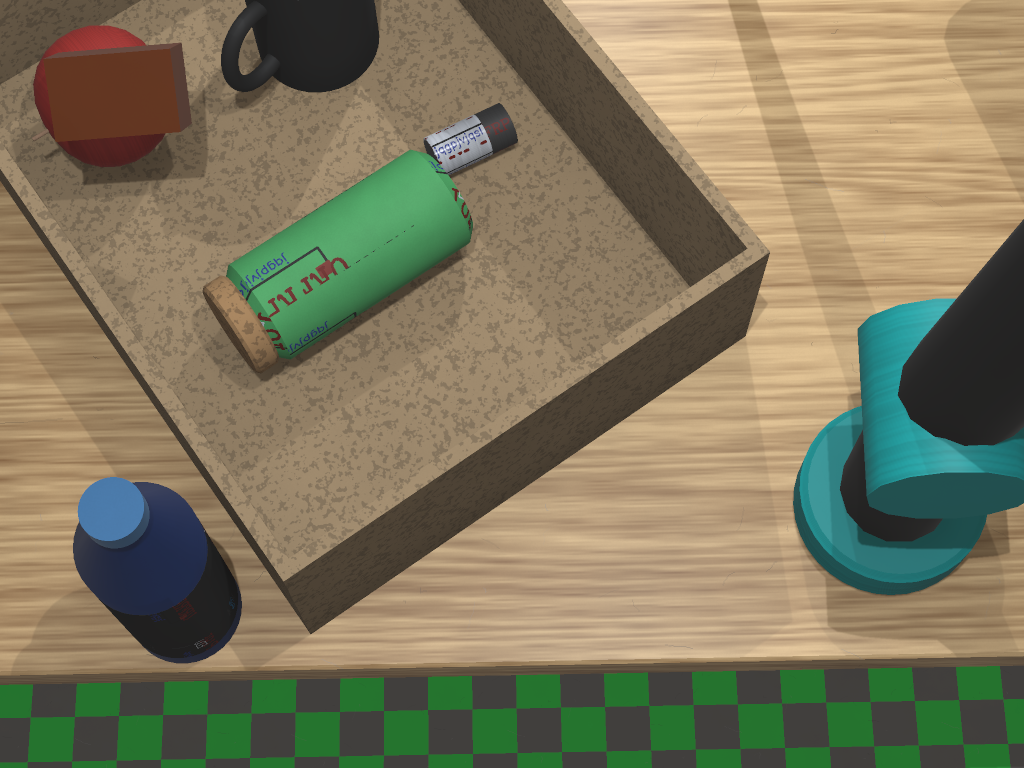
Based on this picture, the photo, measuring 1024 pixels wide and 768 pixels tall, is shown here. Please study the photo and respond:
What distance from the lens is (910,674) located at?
1.785 metres

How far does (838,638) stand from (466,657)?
7.98 inches

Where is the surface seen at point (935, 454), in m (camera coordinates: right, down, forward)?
(0.192, 0.032, 0.854)

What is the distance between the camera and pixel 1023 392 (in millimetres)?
785

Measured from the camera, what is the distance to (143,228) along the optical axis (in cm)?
111.2

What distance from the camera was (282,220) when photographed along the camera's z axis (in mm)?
1113

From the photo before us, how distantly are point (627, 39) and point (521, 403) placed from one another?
0.309 metres

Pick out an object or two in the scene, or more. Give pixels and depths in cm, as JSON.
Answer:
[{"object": "bottle", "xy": [156, 569], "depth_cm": 88.5}, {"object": "block", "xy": [118, 92], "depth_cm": 102.0}]

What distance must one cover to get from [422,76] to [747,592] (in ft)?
1.209

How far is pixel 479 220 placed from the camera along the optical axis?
1111 mm

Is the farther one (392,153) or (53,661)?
(392,153)

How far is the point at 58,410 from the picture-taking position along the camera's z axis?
3.533 ft

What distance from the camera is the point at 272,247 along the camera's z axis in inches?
41.08

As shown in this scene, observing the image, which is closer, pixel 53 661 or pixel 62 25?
pixel 53 661

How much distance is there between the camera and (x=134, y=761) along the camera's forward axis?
1764 mm

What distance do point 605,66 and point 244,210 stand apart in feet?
0.792

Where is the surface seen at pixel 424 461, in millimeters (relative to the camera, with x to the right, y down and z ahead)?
(-49, 44, 1061)

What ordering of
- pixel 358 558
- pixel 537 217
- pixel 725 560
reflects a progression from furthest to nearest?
pixel 537 217 → pixel 725 560 → pixel 358 558
